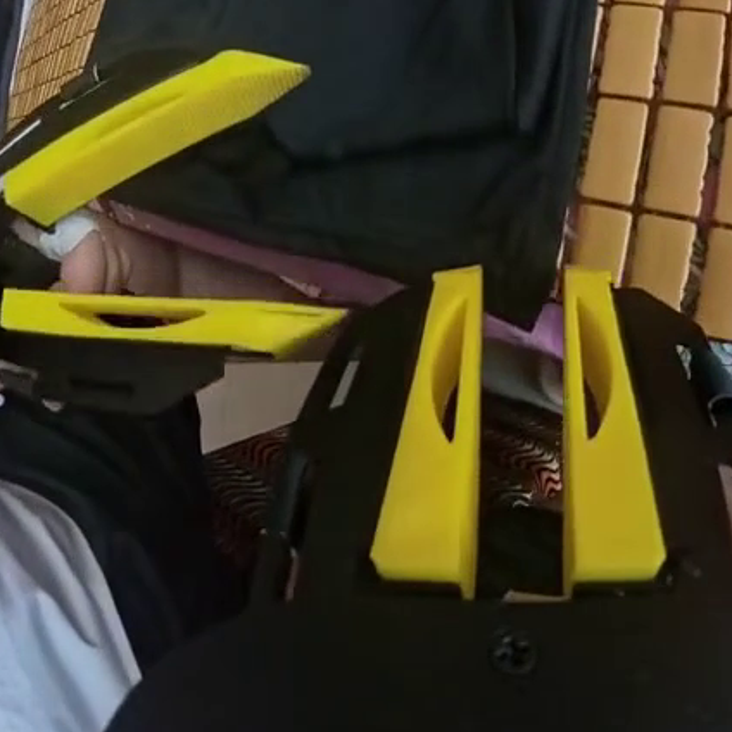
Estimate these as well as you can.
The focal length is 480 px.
further back: the surface at (606, 442) or the surface at (385, 216): The surface at (385, 216)
viewer distance to the surface at (337, 239): 22.7 cm
the surface at (681, 480) distance from viewpoint: 6.1 cm
the surface at (335, 520) compared to the surface at (380, 228), nearer: The surface at (335, 520)
the surface at (731, 175) depth: 12.1 cm
direct distance the surface at (681, 480)–the surface at (380, 228): 17.5 cm
